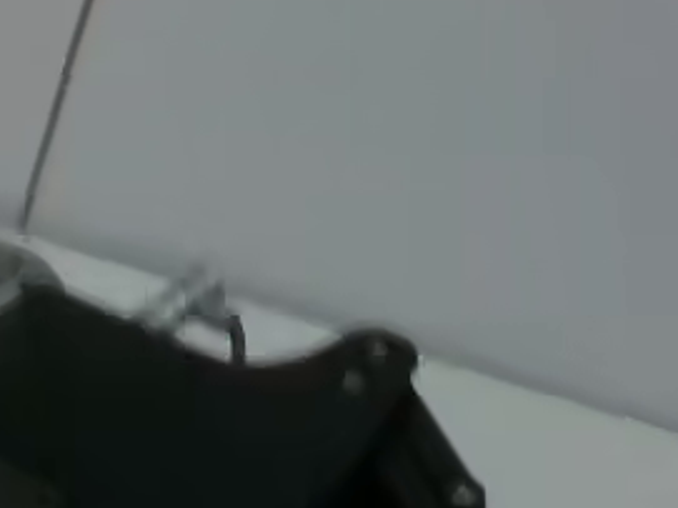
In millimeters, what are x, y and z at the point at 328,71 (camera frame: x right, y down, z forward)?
(-5, -90, 745)

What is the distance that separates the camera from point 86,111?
75.0 cm

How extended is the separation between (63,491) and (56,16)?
49.1 centimetres

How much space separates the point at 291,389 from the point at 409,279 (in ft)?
1.688

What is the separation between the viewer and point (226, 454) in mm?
276

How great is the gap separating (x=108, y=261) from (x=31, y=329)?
47.6 cm

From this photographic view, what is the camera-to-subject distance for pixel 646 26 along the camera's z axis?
743 millimetres

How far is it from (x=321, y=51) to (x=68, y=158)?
5.48 inches

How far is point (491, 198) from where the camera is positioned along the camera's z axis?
2.567 ft

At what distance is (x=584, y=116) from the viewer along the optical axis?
30.07 inches

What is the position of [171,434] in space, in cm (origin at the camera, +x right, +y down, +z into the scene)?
(-3.1, 3.3, 28.0)

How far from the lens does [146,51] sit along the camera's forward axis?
2.418 ft

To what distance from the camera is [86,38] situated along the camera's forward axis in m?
0.734

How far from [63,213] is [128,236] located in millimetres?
35

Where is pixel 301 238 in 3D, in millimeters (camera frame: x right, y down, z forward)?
(-20, -8, 788)

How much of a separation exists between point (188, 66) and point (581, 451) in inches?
10.98

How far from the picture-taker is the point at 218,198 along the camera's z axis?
0.775m

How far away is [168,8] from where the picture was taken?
72.7 cm
